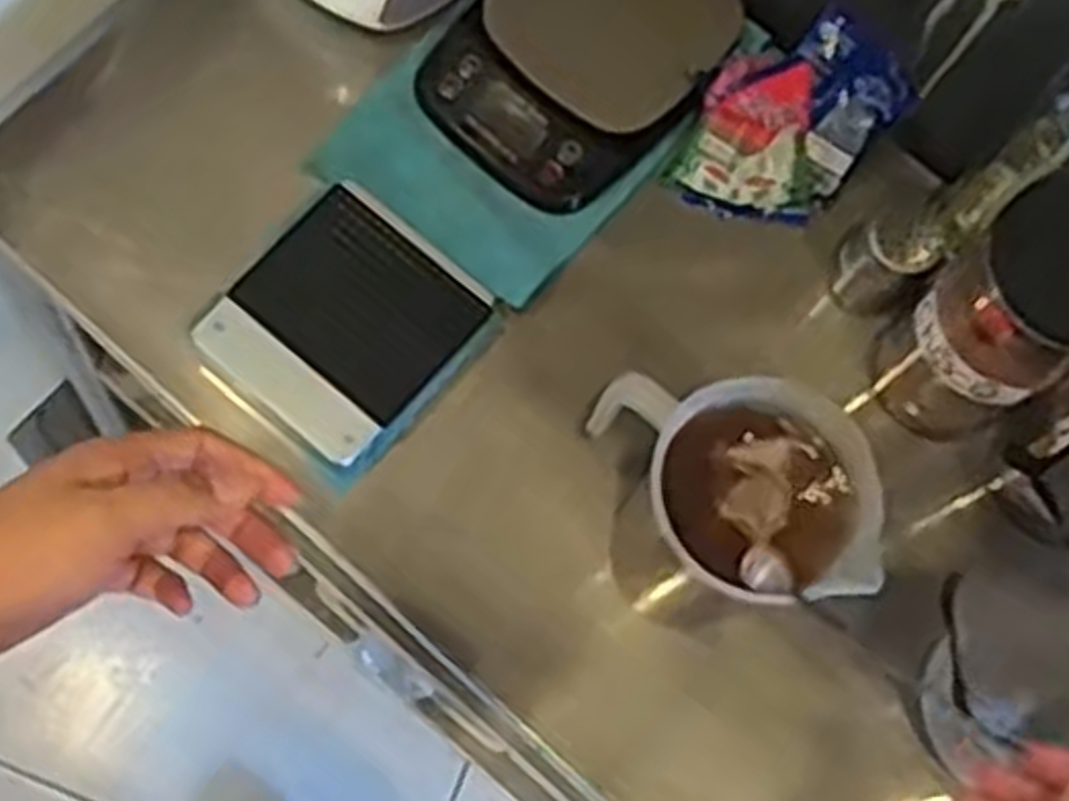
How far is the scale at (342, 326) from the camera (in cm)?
82.6
